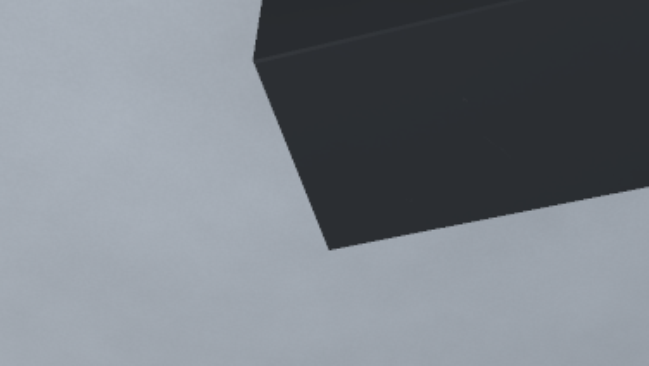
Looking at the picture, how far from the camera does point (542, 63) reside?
0.138 m

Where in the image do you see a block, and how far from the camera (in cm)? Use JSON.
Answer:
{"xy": [496, 66], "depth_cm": 13.9}

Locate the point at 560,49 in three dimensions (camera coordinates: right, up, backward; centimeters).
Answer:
(3.7, 2.1, -13.7)

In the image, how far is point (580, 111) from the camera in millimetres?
144

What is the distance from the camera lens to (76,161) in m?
0.201

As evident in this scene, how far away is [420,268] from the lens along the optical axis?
0.220 metres

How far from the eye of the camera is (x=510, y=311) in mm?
230

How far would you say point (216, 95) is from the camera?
18.9 cm

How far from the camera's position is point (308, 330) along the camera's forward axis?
0.236 metres

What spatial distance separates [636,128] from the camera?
14.6cm

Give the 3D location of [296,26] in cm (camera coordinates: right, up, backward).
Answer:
(-0.5, 2.5, -14.4)
